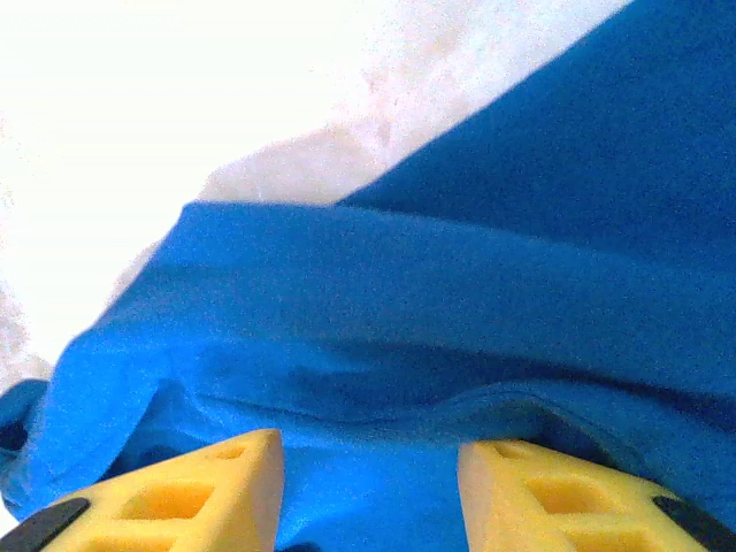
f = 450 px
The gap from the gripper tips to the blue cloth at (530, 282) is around 5 cm.
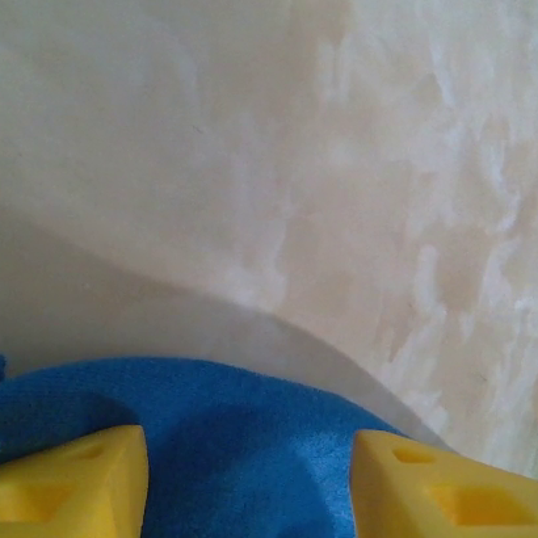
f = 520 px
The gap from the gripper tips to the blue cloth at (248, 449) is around 2 cm.
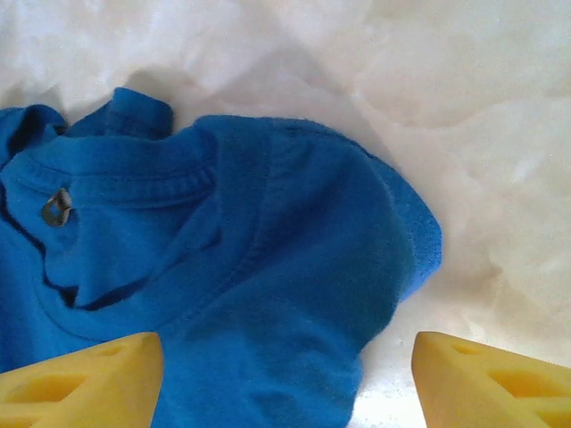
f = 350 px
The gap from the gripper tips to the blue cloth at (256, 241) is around 3 cm.
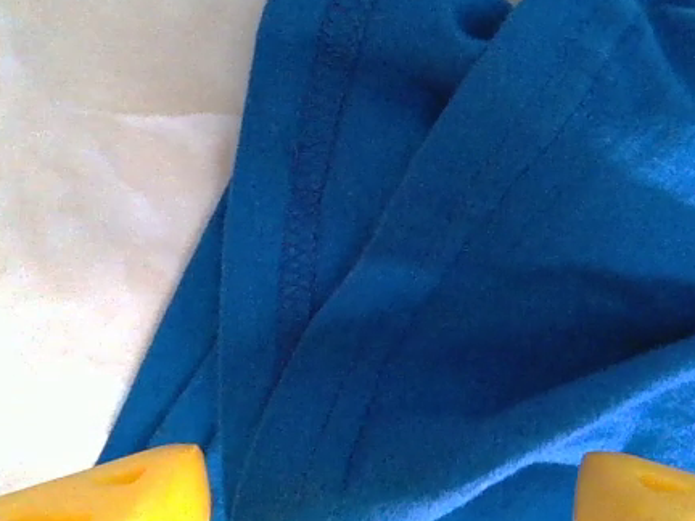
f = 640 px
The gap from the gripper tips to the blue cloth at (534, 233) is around 5 cm.
